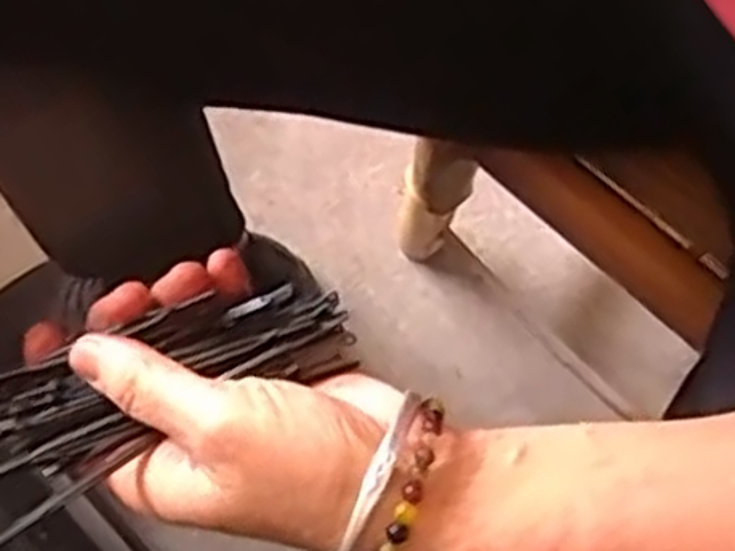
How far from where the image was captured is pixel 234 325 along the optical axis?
0.344 metres

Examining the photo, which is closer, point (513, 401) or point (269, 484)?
point (269, 484)

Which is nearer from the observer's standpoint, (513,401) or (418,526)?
(418,526)

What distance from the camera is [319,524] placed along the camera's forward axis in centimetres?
30.6

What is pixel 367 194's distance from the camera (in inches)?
32.38

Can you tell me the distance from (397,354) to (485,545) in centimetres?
49.6

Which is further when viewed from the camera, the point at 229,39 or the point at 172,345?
the point at 229,39

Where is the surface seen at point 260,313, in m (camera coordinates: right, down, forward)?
(-0.035, 0.012, 0.345)

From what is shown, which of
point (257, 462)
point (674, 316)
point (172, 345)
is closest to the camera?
point (257, 462)

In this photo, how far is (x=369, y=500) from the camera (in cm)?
30.2

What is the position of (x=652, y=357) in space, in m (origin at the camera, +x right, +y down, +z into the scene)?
(0.212, 0.061, 0.806)

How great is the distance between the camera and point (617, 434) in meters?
0.333

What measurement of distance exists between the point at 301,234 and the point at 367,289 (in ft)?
0.214

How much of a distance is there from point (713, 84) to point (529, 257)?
0.371 meters

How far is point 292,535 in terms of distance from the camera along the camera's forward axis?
0.314 m

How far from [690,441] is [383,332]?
48.4 centimetres

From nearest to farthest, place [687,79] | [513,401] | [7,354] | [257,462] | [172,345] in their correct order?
[257,462] < [172,345] < [687,79] < [7,354] < [513,401]

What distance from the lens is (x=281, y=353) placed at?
345mm

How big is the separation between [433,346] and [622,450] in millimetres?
478

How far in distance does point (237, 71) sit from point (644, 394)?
1.470ft

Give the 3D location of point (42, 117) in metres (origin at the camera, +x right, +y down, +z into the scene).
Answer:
(-0.141, -0.068, 0.453)

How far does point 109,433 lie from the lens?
33.1 centimetres

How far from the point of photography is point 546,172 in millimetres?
568
